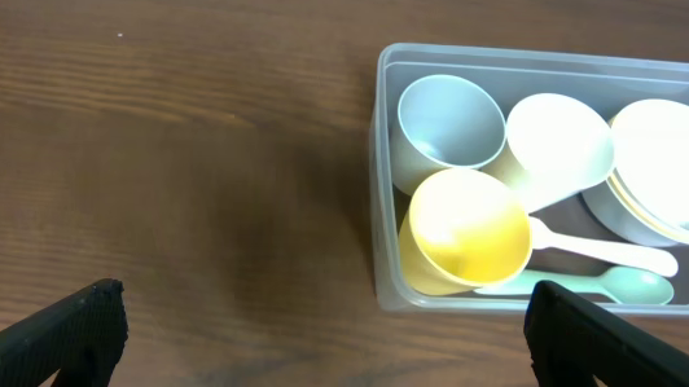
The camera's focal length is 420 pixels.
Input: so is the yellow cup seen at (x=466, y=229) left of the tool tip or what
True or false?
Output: false
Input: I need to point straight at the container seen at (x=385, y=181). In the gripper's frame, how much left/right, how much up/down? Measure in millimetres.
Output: 40 mm to the right, then 54 mm down
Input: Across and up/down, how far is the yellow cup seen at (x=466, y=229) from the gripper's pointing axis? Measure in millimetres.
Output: 106 mm to the right, then 109 mm down
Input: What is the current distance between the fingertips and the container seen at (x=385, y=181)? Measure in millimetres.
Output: 164 mm
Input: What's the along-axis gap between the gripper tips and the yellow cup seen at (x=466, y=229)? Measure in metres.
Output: 0.177 m
